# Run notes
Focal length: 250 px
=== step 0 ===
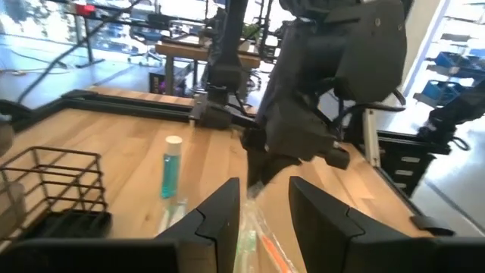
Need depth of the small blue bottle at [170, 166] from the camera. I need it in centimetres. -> 34.3 centimetres.
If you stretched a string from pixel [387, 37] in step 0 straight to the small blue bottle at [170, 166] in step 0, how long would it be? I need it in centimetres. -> 28.8 centimetres.
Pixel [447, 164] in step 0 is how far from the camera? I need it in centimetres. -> 251.0 centimetres.
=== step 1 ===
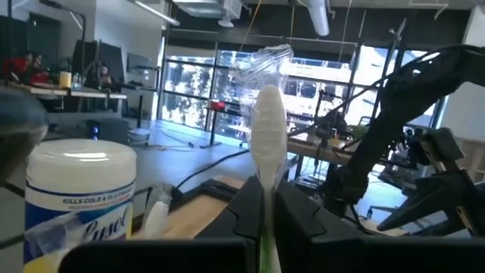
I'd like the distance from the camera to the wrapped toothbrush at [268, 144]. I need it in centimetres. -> 9.6 centimetres.
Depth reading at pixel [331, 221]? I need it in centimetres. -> 6.5 centimetres.
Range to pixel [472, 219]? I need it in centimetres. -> 24.0 centimetres.
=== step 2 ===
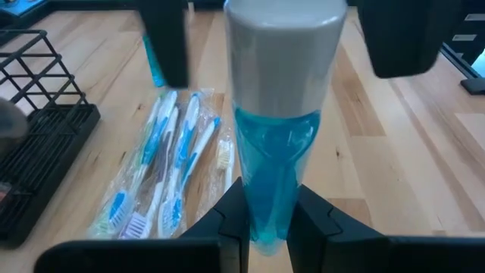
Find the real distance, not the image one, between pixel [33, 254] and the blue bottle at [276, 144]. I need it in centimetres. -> 22.6 centimetres.
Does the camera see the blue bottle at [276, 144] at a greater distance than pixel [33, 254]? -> No.
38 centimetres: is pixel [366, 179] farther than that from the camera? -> No.
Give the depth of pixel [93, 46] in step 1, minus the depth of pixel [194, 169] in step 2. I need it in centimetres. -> 330.3 centimetres.
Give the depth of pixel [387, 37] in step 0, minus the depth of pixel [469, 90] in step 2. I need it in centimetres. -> -11.1 centimetres.
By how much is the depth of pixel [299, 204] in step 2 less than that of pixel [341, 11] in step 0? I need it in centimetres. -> 13.4 centimetres.
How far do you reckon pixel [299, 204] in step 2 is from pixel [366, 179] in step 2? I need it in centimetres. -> 17.1 centimetres.
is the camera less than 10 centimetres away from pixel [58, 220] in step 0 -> No.
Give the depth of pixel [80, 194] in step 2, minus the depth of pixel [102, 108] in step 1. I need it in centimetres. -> -332.1 centimetres.
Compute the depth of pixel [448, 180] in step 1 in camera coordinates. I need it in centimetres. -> 25.1 centimetres.
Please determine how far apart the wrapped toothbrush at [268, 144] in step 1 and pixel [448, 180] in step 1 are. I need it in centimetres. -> 25.8 centimetres.
